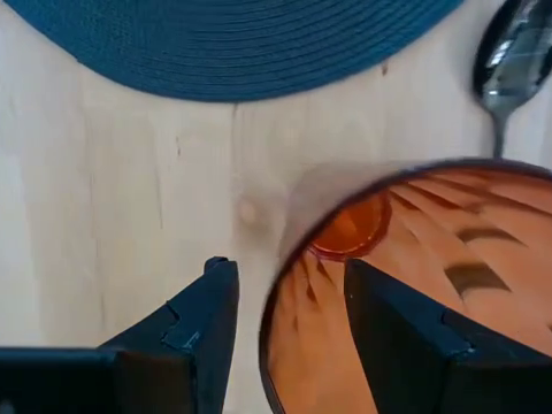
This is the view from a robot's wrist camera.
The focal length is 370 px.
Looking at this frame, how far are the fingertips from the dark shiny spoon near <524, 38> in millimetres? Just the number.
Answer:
213
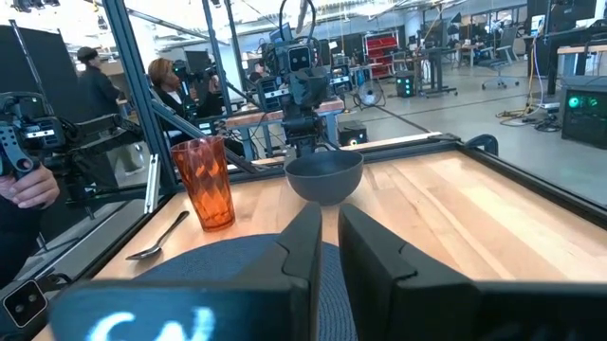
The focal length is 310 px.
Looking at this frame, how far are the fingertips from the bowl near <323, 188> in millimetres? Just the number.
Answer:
432
